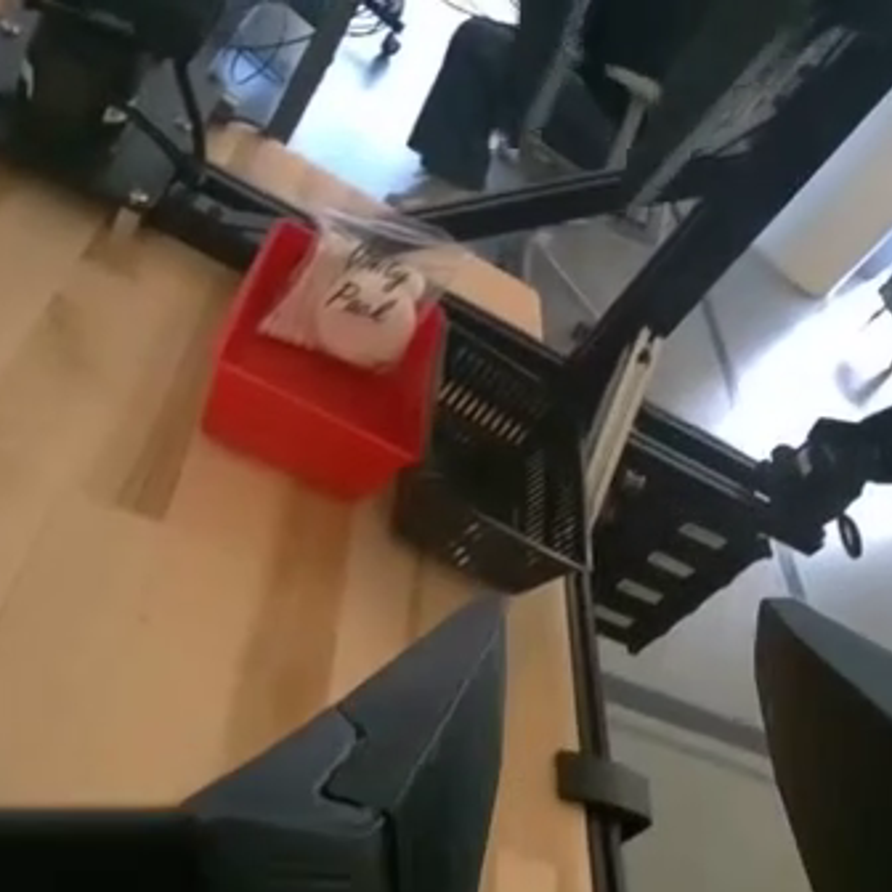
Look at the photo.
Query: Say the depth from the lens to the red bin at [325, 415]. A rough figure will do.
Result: approximately 422 millimeters
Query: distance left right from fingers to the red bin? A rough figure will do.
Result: 131 millimeters to the left
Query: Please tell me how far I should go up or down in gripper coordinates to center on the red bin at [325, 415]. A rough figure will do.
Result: 56 millimeters down
